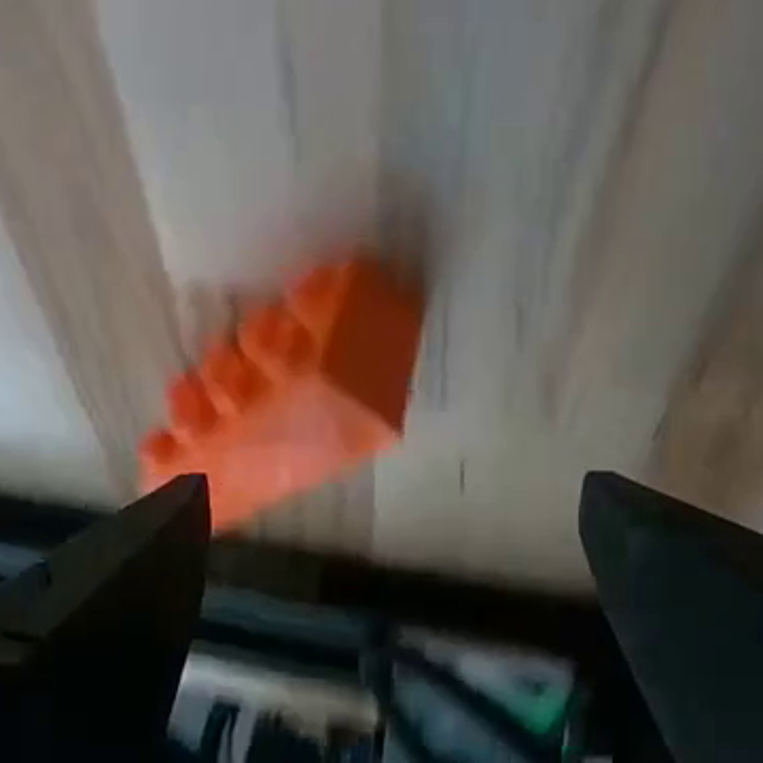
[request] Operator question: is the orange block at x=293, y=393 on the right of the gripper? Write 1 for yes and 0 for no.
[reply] 0
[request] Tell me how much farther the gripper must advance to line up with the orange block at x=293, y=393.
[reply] around 2.0 cm
